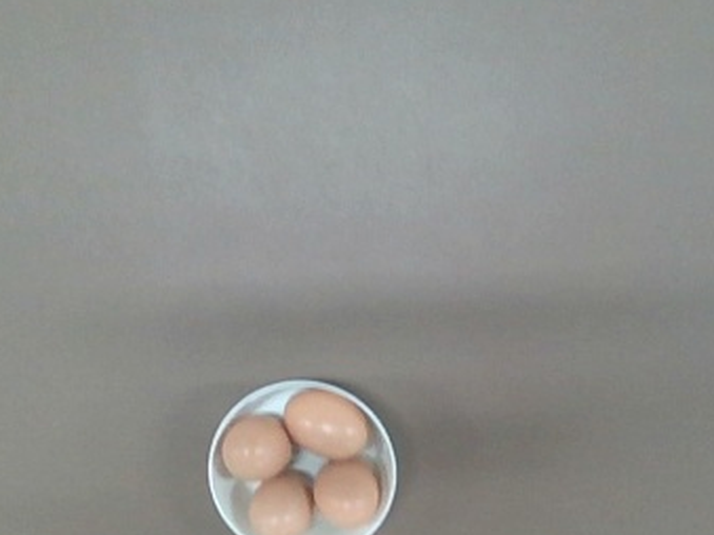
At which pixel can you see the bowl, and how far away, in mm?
(220,466), 512 mm

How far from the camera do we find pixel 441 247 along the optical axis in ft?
1.77

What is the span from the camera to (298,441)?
0.52m

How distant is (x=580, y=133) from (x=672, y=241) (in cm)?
9.2

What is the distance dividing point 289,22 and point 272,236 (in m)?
0.13

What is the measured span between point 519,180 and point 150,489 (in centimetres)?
32.6

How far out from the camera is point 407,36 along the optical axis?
1.742ft

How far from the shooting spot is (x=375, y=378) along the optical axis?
0.55 metres

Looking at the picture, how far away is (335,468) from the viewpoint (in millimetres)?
515

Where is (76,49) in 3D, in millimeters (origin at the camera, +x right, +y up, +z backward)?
(-180, 138, -533)

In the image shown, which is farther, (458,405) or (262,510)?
(458,405)

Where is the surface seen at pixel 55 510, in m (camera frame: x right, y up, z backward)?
(-0.215, -0.173, -0.556)

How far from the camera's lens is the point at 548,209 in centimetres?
53.8

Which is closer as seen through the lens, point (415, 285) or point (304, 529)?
point (304, 529)

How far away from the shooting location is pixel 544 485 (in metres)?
0.55

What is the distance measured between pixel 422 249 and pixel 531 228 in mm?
72

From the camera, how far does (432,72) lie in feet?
1.75
